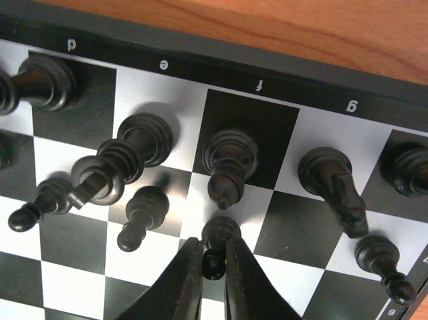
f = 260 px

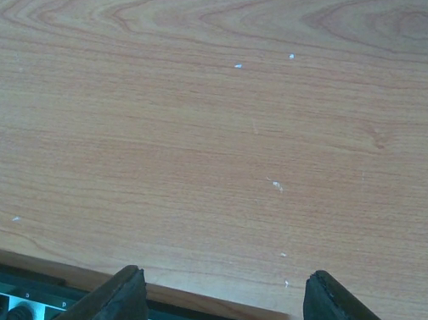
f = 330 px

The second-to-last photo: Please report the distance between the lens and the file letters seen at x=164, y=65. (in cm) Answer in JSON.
{"estimate_cm": 8.6}
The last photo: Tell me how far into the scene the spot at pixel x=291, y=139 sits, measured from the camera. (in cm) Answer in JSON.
{"estimate_cm": 21.6}
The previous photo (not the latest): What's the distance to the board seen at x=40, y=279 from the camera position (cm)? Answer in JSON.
{"estimate_cm": 12.8}
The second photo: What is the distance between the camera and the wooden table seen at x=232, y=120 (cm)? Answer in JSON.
{"estimate_cm": 22.6}
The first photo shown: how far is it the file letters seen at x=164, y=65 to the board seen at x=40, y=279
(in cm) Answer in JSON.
{"estimate_cm": 12.2}
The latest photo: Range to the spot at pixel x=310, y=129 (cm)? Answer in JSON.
{"estimate_cm": 21.3}
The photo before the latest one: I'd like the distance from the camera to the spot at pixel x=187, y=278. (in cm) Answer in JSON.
{"estimate_cm": 6.3}
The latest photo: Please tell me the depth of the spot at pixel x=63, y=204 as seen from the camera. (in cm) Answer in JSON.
{"estimate_cm": 25.7}
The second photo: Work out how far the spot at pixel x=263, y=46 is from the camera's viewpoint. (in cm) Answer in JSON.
{"estimate_cm": 22.1}
